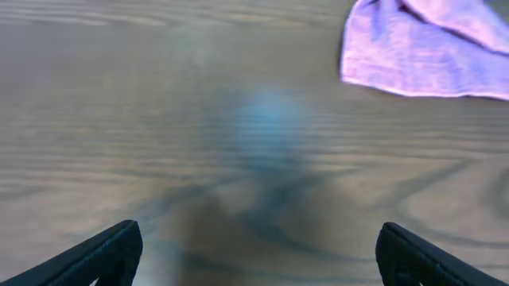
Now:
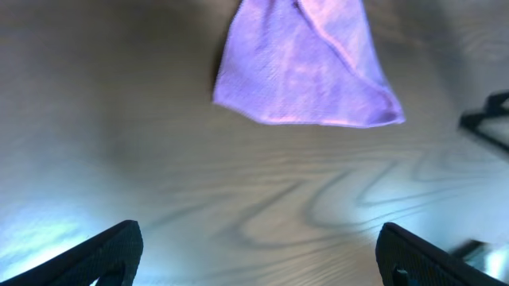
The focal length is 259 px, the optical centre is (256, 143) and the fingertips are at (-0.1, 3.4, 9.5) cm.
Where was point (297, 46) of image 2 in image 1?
[414, 38]
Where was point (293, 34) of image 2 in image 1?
[407, 30]
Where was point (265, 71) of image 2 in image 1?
[386, 55]
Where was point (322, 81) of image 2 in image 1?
[454, 59]
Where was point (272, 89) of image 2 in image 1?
[398, 68]
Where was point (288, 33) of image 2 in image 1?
[401, 29]
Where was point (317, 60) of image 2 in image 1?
[441, 45]
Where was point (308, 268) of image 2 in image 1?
out of view
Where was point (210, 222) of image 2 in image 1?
[360, 192]
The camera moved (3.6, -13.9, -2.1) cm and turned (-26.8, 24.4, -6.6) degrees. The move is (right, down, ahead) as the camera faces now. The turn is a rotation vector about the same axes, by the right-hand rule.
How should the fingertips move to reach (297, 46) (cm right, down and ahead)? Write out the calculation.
Same point in image 1: (414, 38)
Lens distortion: small
Without the rotation = (414, 38) rotated by (26.8, -24.4, 6.6) degrees = (332, -92)
Shift in y = -92 - 46 = -138 px
Pixels from centre = -92 - 143 = -235 px
Depth = (focal length × move down - pixels from centre × move ahead) / shift = (259 × (-13.9) - (-235) × (-2.1)) / (-138) = (-3600.1 - 493.5) / (-138) = -4093.6 / (-138) = 29.7 cm
Right of the camera = (x - centre x) × depth / focal length = (297 - 256) × 29.7 / 259 = 4.7 cm
Down from the camera = (y - centre y) × depth / focal length = (46 - 143) × 29.7 / 259 = -11.1 cm
Offset = (right, down, depth) - fingertips = (4.7, -11.1, 29.7) - (-0.1, 3.4, 9.5) = (4.8, -14.5, 20.2) cm
Between the fingers? no
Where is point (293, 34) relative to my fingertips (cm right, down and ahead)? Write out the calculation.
Same point in image 1: (407, 30)
Lens distortion: small
Without the rotation = (407, 30) rotated by (26.8, -24.4, 6.6) degrees = (329, -106)
Shift in y = -106 - 34 = -140 px
Pixels from centre = -106 - 143 = -249 px
Depth = (focal length × move down - pixels from centre × move ahead) / shift = (259 × (-13.9) - (-249) × (-2.1)) / (-140) = (-3600.1 - 522.9) / (-140) = -4123 / (-140) = 29.4 cm
Right of the camera = (x - centre x) × depth / focal length = (293 - 256) × 29.4 / 259 = 4.2 cm
Down from the camera = (y - centre y) × depth / focal length = (34 - 143) × 29.4 / 259 = -12.4 cm
Offset = (right, down, depth) - fingertips = (4.2, -12.4, 29.4) - (-0.1, 3.4, 9.5) = (4.3, -15.8, 19.9) cm
Between the fingers? no
